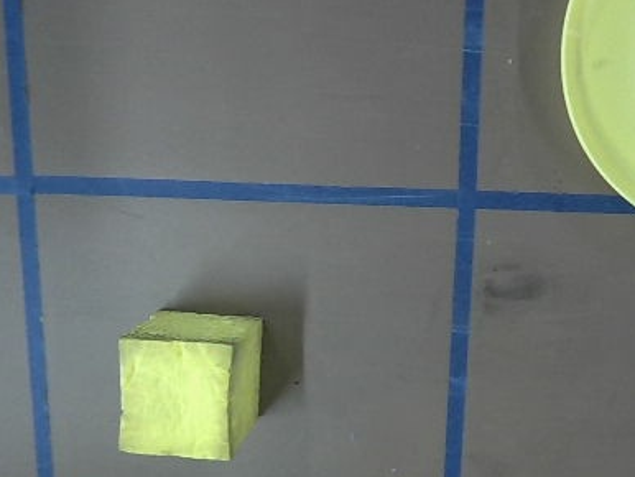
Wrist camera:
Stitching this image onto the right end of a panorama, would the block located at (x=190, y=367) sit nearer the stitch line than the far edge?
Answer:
yes
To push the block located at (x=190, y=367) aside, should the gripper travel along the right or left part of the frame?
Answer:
left
